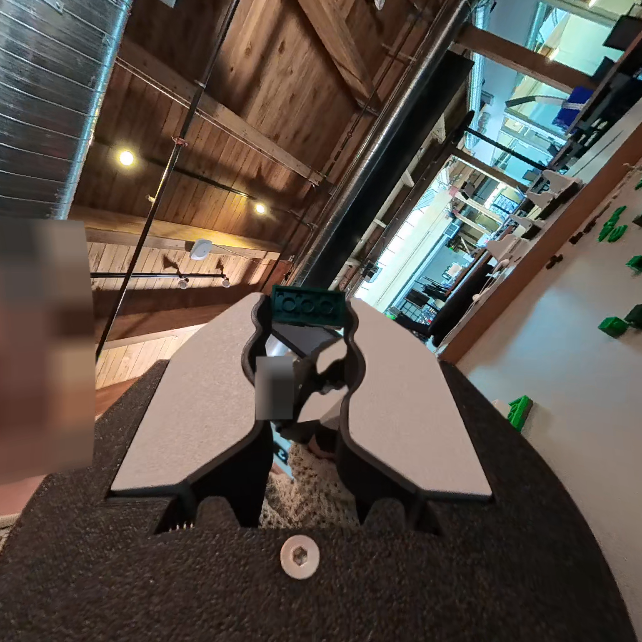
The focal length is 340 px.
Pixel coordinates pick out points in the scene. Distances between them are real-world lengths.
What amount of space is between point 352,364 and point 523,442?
0.044m

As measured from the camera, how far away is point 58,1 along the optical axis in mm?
1254

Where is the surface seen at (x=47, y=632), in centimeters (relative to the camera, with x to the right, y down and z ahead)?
(-3.4, 3.9, 4.0)

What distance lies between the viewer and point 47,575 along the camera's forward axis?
0.048 metres

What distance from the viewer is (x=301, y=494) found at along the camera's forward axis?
0.357 meters

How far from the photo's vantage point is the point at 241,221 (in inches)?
177.13

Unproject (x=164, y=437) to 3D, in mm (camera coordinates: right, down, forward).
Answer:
(-33, 25, 69)

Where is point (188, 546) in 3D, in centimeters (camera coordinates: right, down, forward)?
(-2.0, 3.4, 4.9)

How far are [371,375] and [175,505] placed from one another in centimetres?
5.3

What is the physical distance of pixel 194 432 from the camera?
0.070 metres

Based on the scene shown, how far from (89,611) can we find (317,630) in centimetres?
3.0

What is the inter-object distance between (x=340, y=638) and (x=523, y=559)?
0.032 m

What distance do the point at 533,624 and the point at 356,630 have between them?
0.90 inches

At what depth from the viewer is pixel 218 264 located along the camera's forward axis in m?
4.668

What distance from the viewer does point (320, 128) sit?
15.081 ft

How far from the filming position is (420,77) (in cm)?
437.9

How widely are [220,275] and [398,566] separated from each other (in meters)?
4.900

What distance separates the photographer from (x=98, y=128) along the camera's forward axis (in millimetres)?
2401
